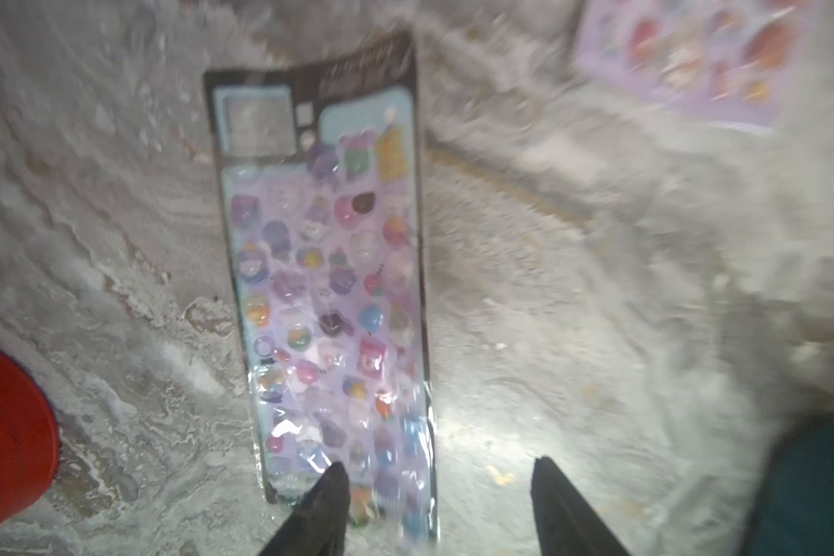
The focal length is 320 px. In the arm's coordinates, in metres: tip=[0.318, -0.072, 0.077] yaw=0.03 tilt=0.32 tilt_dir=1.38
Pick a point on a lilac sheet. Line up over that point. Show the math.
Lilac sheet: at (328, 297)
Where the gripper would land: (432, 382)
Offset right in the picture ≈ -0.047 m
Offset up in the picture ≈ 0.040 m
Picture right, in the arm's axes = (cos(yaw), sin(yaw)) = (cos(0.03), sin(0.03)) = (1.000, 0.030)
Picture up, in the arm's axes = (-sin(yaw), cos(yaw)) = (-0.030, 1.000)
Move = offset right × picture right + offset up × picture up = -0.047 × (1.000, 0.030) + 0.040 × (-0.030, 1.000) = (-0.048, 0.039) m
Target = tip + move = (0.318, -0.072) + (-0.048, 0.039) = (0.270, -0.033) m
Length of the move = √((-0.048)² + 0.039²) = 0.062 m
Lined up before the move (within 0.02 m)? 0.062 ≥ 0.02, so no
